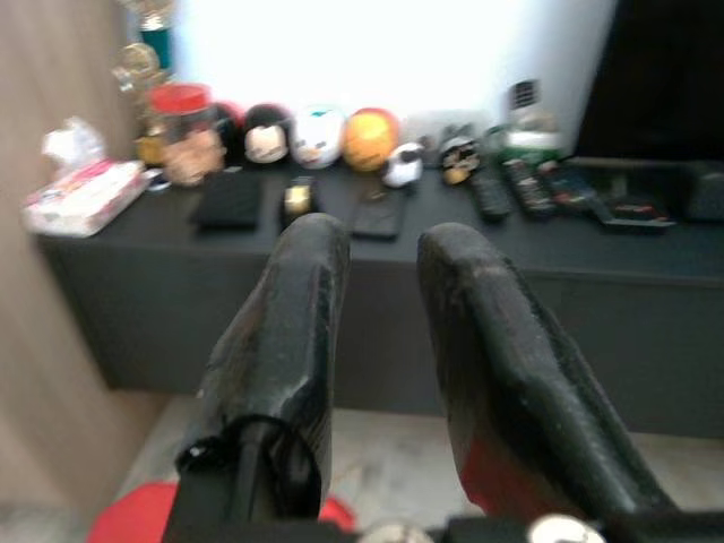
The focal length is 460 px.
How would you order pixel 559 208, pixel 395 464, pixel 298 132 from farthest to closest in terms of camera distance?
pixel 395 464
pixel 298 132
pixel 559 208

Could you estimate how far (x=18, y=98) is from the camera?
63.6cm

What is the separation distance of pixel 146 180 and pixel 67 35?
24.5 centimetres

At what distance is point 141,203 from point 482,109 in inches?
25.53

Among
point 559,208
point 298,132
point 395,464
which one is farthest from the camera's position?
point 395,464

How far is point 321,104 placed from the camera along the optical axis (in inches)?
34.82

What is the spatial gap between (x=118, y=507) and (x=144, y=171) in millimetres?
567

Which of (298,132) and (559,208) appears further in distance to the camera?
(298,132)

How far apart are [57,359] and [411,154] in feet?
2.205

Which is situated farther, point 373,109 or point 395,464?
point 395,464

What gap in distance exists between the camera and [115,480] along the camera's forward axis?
0.887 m

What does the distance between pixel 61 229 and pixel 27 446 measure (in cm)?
33.5

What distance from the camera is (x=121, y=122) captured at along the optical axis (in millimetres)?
859

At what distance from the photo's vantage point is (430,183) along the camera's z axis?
0.817 metres

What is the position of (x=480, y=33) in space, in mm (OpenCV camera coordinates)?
(220, -416, 814)

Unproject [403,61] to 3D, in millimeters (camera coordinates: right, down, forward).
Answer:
(84, -381, 850)

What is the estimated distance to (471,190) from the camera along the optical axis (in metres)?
0.798

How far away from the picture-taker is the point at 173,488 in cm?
47.4

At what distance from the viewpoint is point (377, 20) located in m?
0.817

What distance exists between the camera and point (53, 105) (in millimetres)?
697

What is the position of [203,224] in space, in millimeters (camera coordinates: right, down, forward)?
(-234, -60, 685)

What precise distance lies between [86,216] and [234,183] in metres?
0.223

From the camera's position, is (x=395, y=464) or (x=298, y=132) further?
(x=395, y=464)
